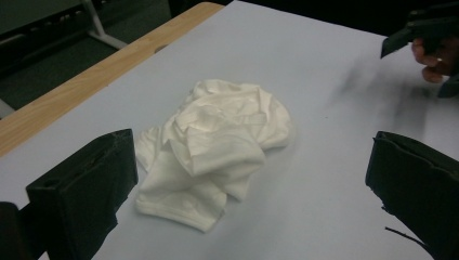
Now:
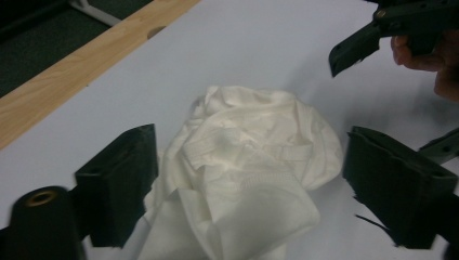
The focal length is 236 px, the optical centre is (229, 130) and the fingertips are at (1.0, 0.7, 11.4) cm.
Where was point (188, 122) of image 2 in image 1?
[181, 107]
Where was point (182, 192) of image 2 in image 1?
[172, 141]
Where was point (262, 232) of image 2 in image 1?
[222, 160]
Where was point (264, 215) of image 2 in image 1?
[224, 150]
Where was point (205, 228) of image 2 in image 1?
[186, 162]
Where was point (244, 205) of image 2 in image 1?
[212, 148]
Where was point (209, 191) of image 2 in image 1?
[190, 140]
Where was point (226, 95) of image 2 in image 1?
[208, 86]
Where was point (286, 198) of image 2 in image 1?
[240, 141]
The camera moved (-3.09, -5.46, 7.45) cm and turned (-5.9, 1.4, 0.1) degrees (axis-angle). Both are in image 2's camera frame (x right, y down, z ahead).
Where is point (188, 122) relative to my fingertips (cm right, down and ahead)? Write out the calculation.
Match in image 1: (181, 107)
Lens distortion: small
Corrected for the turn = (181, 107) rotated by (5.9, -1.4, -0.1) degrees = (174, 82)
Disparity in y = 82 - 122 = -40 px
Pixels from centre = 82 - 130 = -48 px
Depth = (focal length * move down - pixels from centre * move ahead) / disparity = (236 * (-5.46) - (-48) * 7.45) / (-40) = (-1288.56 - (-357.6)) / (-40) = -930.96 / (-40) = 23.3 cm
Right of the camera = (x - centre x) * depth / focal length = (188 - 229) * 23.3 / 236 = -4.0 cm
Down from the camera = (y - centre y) * depth / focal length = (122 - 130) * 23.3 / 236 = -0.8 cm
Offset = (right, down, depth) - fingertips = (-4.0, -0.8, 23.3) - (1.0, 0.7, 11.4) = (-5.0, -1.5, 11.9) cm
Between the fingers? no
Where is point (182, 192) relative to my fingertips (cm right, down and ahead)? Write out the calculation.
Match in image 1: (172, 141)
Lens distortion: small
Corrected for the turn = (172, 141) rotated by (5.9, -1.4, -0.1) degrees = (166, 117)
Disparity in y = 117 - 192 = -75 px
Pixels from centre = 117 - 130 = -13 px
Depth = (focal length * move down - pixels from centre * move ahead) / disparity = (236 * (-5.46) - (-13) * 7.45) / (-75) = (-1288.56 - (-96.85)) / (-75) = -1191.71 / (-75) = 15.9 cm
Right of the camera = (x - centre x) * depth / focal length = (182 - 229) * 15.9 / 236 = -3.2 cm
Down from the camera = (y - centre y) * depth / focal length = (192 - 130) * 15.9 / 236 = 4.2 cm
Offset = (right, down, depth) - fingertips = (-3.2, 4.2, 15.9) - (1.0, 0.7, 11.4) = (-4.2, 3.5, 4.5) cm
Between the fingers? no
